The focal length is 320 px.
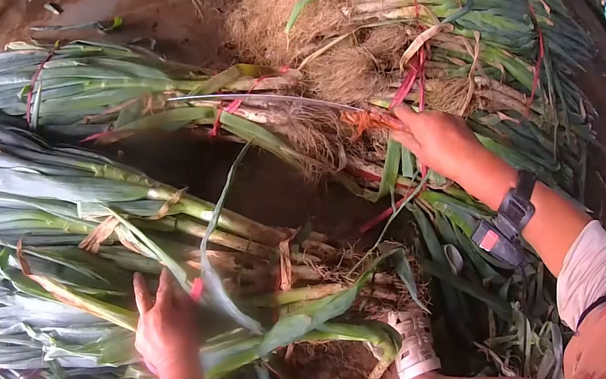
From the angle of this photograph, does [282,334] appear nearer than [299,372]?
Yes

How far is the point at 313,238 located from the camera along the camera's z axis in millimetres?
482

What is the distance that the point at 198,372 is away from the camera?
306mm

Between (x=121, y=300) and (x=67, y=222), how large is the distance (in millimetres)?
142

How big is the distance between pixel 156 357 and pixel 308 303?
20.5cm

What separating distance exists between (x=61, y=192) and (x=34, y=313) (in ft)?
0.674

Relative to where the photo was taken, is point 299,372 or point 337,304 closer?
point 337,304

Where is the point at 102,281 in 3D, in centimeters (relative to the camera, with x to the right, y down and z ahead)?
(-26.3, 11.7, 34.6)

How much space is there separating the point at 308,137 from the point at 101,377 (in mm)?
542

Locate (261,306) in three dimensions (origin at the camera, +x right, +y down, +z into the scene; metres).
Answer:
(-0.050, 0.148, 0.384)

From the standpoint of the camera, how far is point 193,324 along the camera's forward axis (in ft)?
1.122

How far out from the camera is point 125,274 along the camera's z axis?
373 mm

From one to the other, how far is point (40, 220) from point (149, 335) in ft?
0.822

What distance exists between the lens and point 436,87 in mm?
556

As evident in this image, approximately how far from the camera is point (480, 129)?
0.615m

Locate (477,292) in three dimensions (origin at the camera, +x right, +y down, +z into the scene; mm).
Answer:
(414, 209, 627)

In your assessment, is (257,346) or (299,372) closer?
(257,346)

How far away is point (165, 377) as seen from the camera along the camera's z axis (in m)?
0.293

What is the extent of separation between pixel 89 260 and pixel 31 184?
0.486 ft

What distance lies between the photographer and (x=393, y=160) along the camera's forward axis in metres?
0.594

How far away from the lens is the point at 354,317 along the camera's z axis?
442 mm
